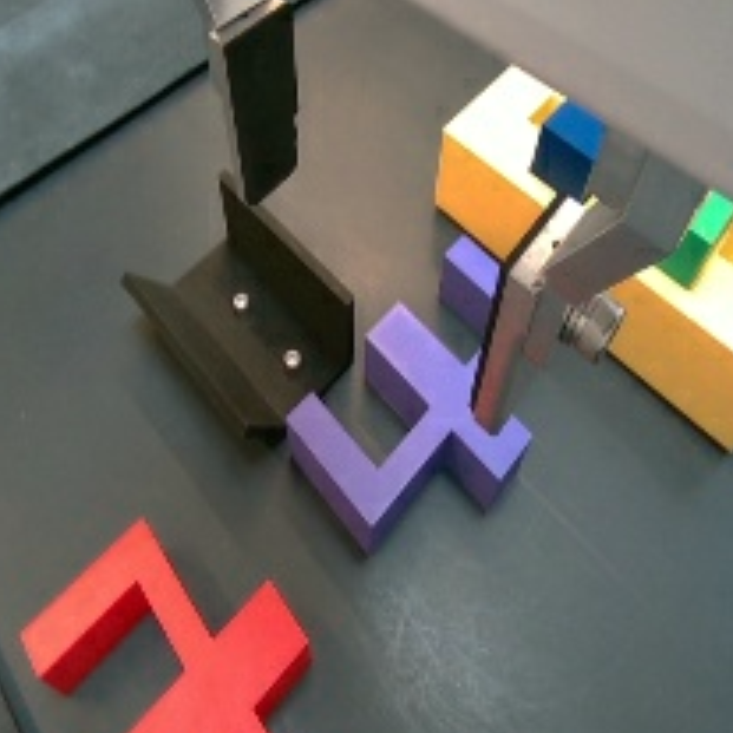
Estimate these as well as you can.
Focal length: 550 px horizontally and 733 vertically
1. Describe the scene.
A gripper's two metal fingers reach over a dark grey surface. Below them are a purple piece and a red piece, both shaped like a number four, and a black angled bracket. A yellow block with blue and green pieces in it sits at the right.
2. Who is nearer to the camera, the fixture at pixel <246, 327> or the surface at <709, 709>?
surface at <709, 709>
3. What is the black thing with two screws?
A bracket or holder with angled sides
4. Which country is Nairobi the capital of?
Kenya
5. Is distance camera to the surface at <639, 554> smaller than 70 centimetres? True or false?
True
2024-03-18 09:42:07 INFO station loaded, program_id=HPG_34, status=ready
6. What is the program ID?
HPG_34
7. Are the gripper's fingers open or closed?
The fingers are open, with a wide gap between them.
